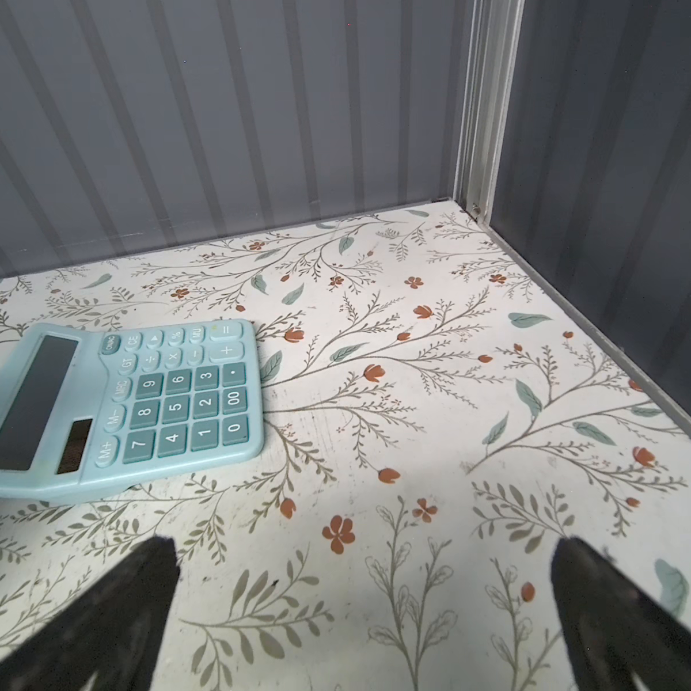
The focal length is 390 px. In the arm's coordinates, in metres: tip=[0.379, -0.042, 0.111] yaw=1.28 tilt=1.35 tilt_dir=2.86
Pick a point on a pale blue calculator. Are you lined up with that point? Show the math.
Pale blue calculator: at (103, 411)
Where the gripper would land, going straight down: (370, 672)
Gap right in the image ≈ -0.155 m
Gap up in the image ≈ 0.111 m
Image right, in the arm's axes = (cos(yaw), sin(yaw)) = (cos(1.28), sin(1.28)) = (0.287, 0.958)
Image up, in the arm's axes = (-sin(yaw), cos(yaw)) = (-0.958, 0.287)
Move = gap right * image right + gap up * image up = -0.155 * (0.287, 0.958) + 0.111 * (-0.958, 0.287) = (-0.151, -0.117) m
New position = tip + move = (0.379, -0.042) + (-0.151, -0.117) = (0.228, -0.159) m
Distance to move = sqrt((-0.151)^2 + (-0.117)^2) = 0.191 m
Lined up (within 0.02 m)? 0.191 >= 0.02, so no
